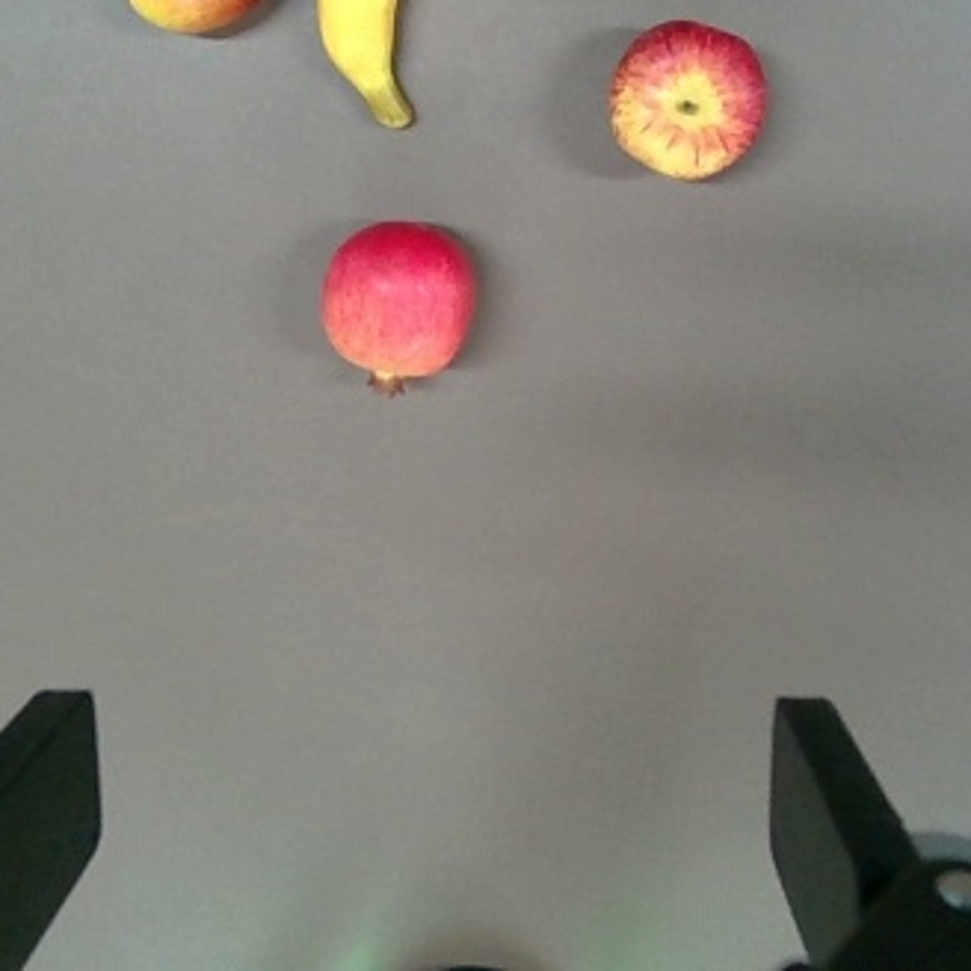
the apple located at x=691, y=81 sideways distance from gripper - right: 9 cm
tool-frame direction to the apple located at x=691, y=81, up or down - up
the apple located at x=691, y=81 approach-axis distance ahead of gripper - 37 cm
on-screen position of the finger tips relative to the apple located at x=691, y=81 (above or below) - below
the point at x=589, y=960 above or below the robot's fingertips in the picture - below
